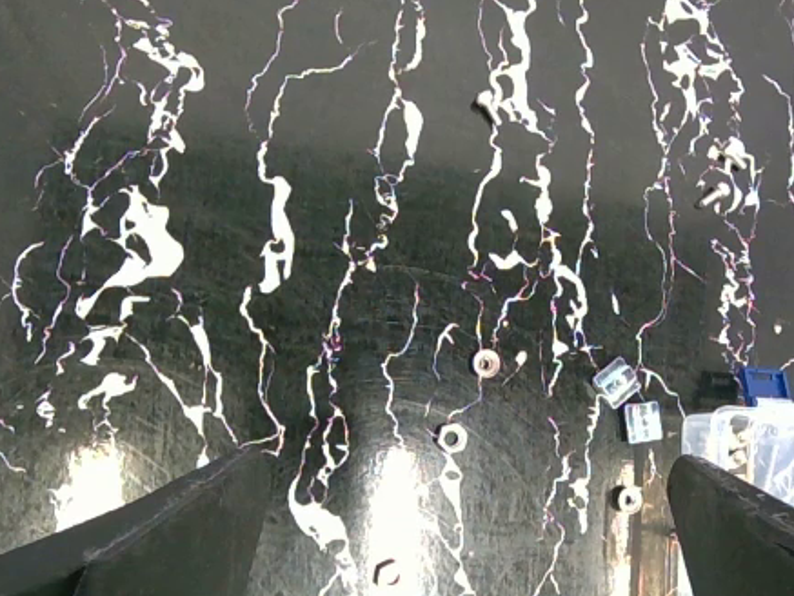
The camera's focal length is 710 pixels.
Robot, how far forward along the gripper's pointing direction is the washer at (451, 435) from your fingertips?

11.4 centimetres.

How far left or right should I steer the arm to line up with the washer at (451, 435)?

1.1 centimetres to the left.

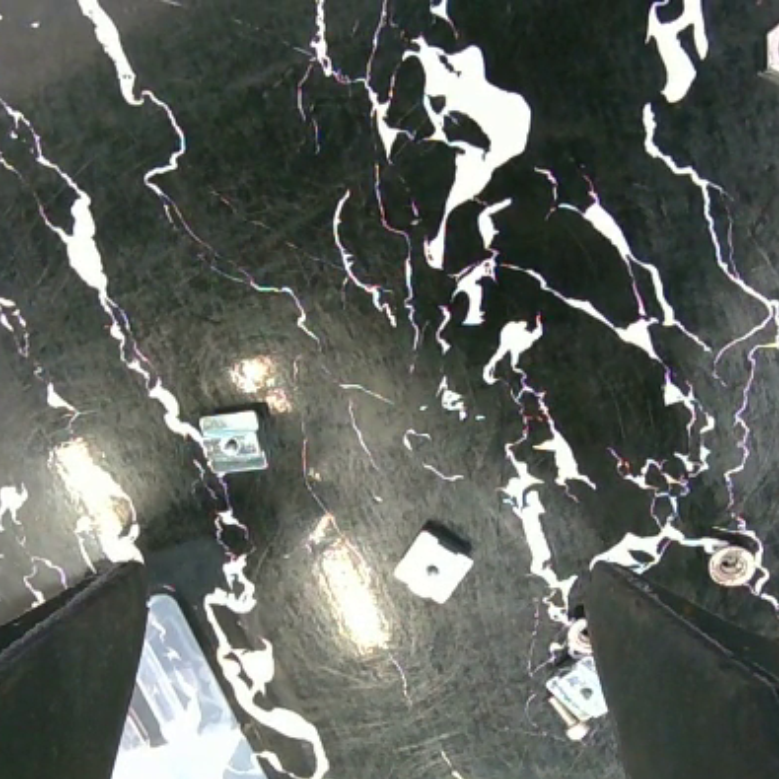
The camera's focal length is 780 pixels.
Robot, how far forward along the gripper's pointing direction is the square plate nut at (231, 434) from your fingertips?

8.9 centimetres.

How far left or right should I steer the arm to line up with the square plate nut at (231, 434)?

4.3 centimetres to the left.

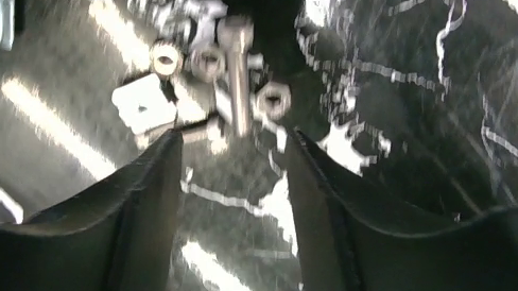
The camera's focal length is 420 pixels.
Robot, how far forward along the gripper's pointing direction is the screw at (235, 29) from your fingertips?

3.5 centimetres.

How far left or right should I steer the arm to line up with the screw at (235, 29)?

0.1 centimetres to the right.

